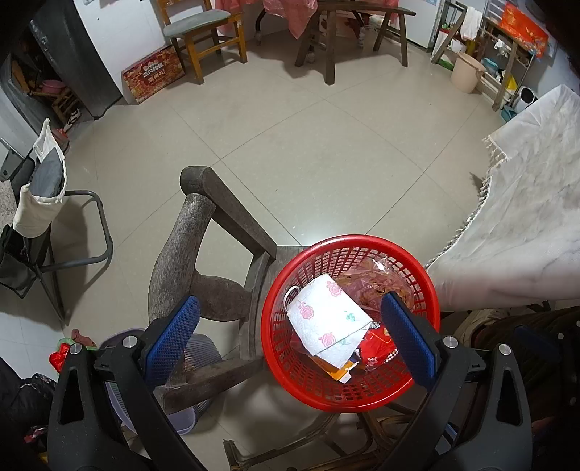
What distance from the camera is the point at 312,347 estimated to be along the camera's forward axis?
248mm

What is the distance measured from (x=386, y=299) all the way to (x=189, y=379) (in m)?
0.202

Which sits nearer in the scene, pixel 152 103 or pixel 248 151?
pixel 248 151

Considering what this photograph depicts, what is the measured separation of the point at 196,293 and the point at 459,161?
1189 mm

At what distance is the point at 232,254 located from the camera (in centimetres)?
71.4

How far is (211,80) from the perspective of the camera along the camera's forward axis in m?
1.127

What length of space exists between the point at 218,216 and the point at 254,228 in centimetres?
8.3

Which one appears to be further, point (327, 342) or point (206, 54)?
point (206, 54)

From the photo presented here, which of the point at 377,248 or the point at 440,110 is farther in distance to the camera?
the point at 440,110

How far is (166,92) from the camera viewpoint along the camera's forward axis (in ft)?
3.724

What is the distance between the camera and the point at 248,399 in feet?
1.809

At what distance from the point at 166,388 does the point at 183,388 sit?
0.071 feet

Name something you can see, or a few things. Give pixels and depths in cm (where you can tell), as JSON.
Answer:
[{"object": "crumpled clear plastic bag", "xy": [376, 282]}, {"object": "red mesh basket", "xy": [290, 373]}, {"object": "purple slatted bin", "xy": [203, 350], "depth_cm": 52.4}, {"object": "white cloth-covered table", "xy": [525, 202]}, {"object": "dark wooden chair", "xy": [203, 250]}, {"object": "red snack wrapper", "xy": [376, 347], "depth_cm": 25.5}]

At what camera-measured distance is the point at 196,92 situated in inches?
42.81

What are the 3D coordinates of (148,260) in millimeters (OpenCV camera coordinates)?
(-543, 107, 719)

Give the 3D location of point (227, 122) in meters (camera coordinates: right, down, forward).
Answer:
(-0.306, -0.529, 0.950)

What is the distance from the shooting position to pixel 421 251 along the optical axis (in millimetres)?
688

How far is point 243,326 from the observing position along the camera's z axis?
34.9 centimetres
